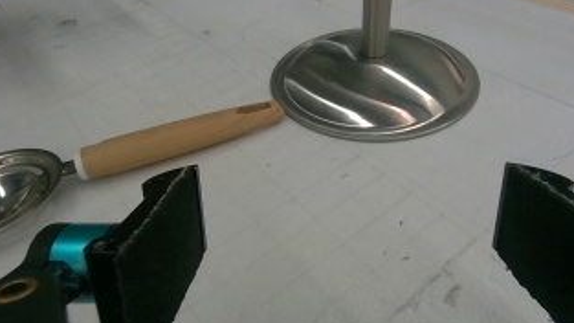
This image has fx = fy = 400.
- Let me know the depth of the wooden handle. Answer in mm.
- 223 mm.
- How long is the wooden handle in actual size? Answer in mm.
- 121 mm.
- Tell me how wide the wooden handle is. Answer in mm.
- 18 mm.
